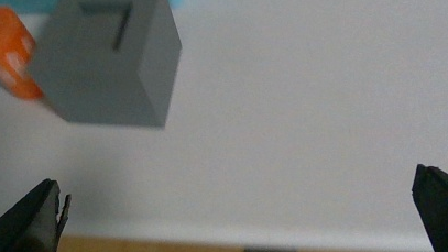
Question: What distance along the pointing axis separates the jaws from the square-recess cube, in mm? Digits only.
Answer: 212

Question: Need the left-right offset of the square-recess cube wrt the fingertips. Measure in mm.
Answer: 64 left

